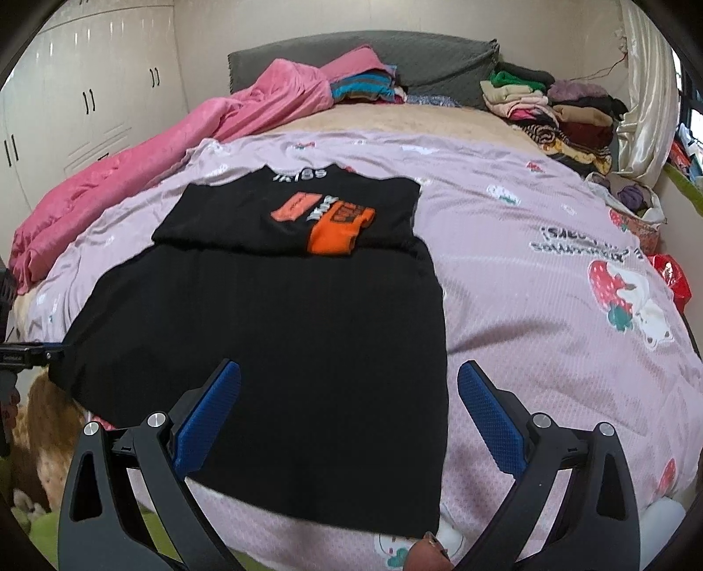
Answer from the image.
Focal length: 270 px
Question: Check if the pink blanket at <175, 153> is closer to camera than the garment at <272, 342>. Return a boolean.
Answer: False

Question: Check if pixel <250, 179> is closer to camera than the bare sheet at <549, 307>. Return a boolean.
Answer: False

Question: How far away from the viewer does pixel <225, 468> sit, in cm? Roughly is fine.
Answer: Its depth is about 13 centimeters.

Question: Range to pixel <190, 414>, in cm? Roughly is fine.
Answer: Somewhere near 7 centimeters.

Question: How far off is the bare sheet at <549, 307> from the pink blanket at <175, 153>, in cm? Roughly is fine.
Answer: Straight line: 96 centimeters.

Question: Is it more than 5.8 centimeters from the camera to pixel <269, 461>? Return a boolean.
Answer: True

